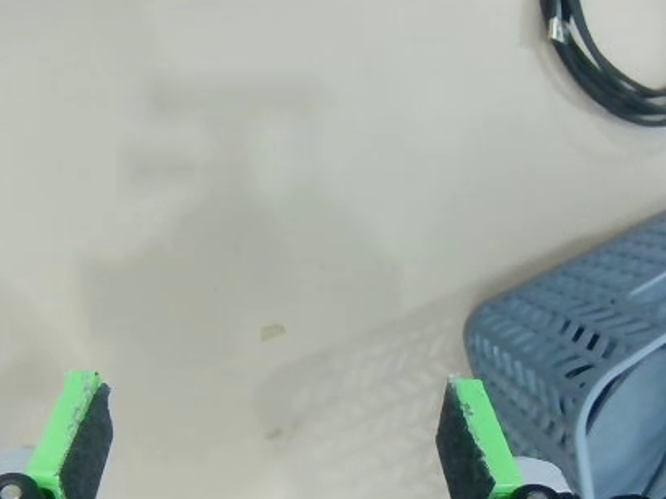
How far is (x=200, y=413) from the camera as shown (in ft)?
0.995

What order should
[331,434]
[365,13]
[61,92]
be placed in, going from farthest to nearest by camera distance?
[331,434], [365,13], [61,92]

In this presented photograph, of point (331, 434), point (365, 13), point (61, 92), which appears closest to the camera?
point (61, 92)

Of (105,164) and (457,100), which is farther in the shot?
(457,100)

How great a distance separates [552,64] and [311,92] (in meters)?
0.141

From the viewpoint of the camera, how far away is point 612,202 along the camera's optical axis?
0.338 metres

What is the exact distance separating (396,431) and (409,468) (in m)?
0.029

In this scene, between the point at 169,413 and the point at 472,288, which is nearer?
the point at 169,413

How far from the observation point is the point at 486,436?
10.8 centimetres

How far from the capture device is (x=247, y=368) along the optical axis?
30.5 centimetres

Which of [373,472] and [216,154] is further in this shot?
[373,472]

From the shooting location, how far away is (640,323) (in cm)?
22.9

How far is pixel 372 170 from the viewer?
0.300 m

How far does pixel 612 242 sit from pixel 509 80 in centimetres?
11.6

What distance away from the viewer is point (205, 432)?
30.6 cm

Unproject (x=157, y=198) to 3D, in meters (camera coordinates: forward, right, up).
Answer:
(0.279, -0.085, 0.024)

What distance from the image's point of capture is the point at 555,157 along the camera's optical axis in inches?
12.72

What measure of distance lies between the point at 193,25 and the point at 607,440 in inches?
14.40

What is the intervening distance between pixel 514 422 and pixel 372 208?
13.2 centimetres

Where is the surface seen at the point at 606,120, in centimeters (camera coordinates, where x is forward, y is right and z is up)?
(32.7, 16.5, 7.7)

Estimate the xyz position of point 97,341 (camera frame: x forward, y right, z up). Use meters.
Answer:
(0.284, -0.119, -0.047)

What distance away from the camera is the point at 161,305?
0.289 meters

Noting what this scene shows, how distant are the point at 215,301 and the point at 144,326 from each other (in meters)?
0.038
